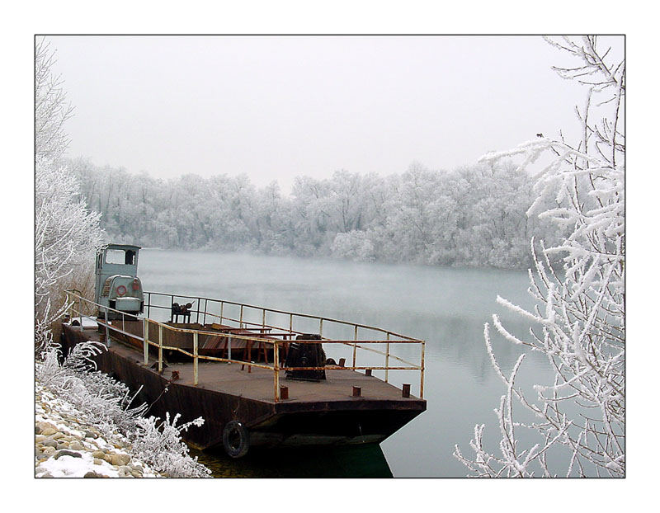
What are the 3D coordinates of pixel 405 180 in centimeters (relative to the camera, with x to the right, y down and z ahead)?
(132, -133, 1259)

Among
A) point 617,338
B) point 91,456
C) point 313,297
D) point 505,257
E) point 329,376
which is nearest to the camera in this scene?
point 617,338

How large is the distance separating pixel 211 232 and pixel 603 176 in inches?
391

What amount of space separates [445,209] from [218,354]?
4.71 meters

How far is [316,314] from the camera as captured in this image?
14922 millimetres

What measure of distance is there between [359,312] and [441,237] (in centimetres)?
294

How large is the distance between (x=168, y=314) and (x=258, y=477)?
29.9 feet

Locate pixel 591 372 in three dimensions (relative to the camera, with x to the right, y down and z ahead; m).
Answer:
(1.56, 0.69, 4.30)

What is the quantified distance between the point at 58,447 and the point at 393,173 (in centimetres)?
740

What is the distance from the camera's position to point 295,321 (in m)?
15.7

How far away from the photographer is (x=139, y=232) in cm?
1329

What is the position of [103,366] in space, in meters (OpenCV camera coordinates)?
(-3.33, 1.62, 10.62)

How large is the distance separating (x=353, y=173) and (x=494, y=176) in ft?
7.89

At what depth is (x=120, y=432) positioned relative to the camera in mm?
8516

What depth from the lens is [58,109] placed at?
33.5ft

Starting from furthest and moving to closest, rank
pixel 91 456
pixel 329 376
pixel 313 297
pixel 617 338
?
1. pixel 313 297
2. pixel 329 376
3. pixel 91 456
4. pixel 617 338

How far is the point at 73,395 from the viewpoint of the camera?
8.50 metres

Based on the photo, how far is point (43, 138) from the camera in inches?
396

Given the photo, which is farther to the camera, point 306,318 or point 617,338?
point 306,318

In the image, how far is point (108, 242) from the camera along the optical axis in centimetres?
1299

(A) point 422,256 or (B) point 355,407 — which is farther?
(A) point 422,256

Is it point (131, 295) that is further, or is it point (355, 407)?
point (131, 295)

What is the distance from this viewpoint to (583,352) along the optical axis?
165 inches
